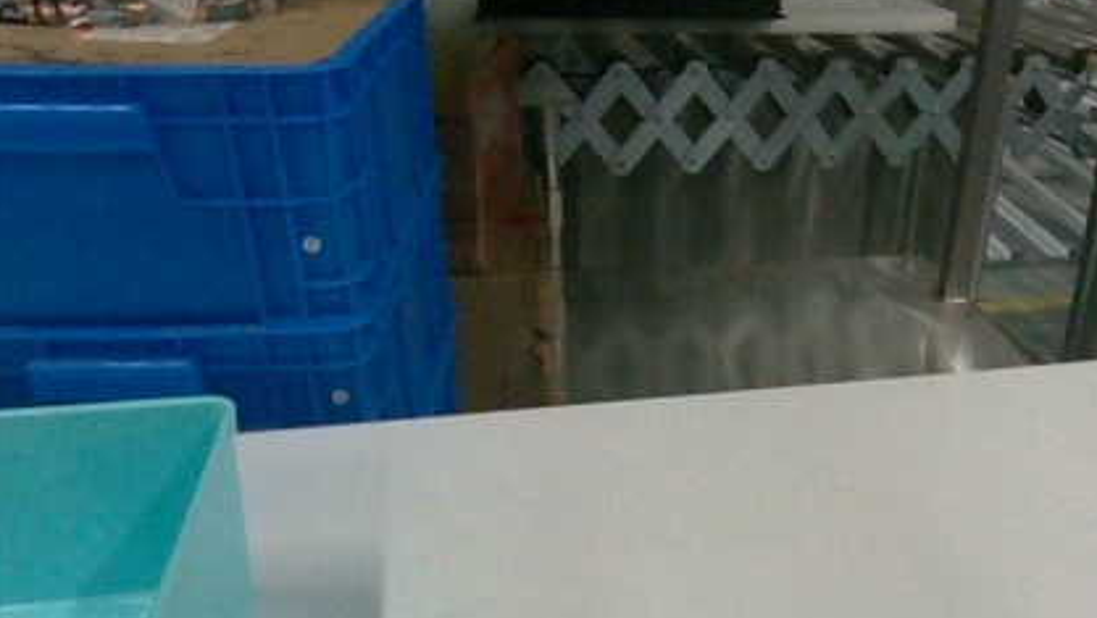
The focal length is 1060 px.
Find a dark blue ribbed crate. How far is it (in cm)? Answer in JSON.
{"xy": [1, 193], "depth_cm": 61.5}
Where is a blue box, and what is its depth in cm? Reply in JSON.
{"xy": [38, 606], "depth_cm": 49.3}
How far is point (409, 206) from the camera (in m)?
0.829
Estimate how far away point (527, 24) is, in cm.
157.1
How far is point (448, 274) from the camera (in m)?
1.102
